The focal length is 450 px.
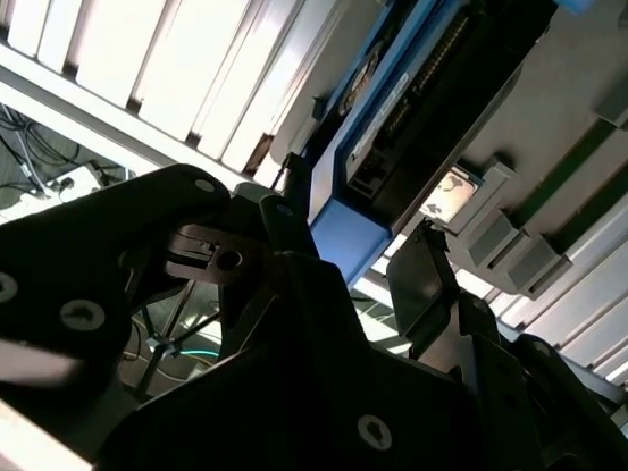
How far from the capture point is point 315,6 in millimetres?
244

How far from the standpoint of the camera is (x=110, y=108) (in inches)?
10.86

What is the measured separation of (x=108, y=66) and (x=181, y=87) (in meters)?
0.043

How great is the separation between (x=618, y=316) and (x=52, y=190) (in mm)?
1279

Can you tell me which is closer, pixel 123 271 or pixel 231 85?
pixel 123 271

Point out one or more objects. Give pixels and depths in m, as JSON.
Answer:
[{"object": "disk", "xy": [413, 102], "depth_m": 0.116}]

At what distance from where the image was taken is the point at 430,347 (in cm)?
11.7

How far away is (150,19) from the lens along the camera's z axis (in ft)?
0.823

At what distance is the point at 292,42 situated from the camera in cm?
25.3

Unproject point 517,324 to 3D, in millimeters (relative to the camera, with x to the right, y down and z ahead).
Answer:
(158, 69, 343)

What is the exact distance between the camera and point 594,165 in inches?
10.57

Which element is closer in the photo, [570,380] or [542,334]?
[570,380]

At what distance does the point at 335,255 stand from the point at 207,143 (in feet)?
0.595

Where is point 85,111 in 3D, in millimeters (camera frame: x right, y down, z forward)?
(-141, -77, 280)

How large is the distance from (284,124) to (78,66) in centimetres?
12.5

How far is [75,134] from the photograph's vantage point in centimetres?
28.5

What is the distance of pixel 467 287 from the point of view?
1.079ft

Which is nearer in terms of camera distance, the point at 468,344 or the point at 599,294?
the point at 468,344
